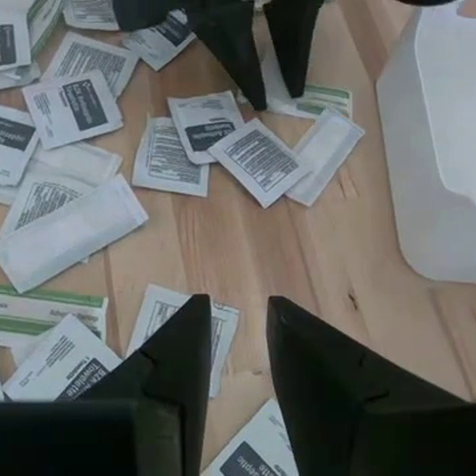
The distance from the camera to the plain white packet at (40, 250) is 25.0 centimetres.
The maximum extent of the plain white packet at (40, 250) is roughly 8.6 centimetres.
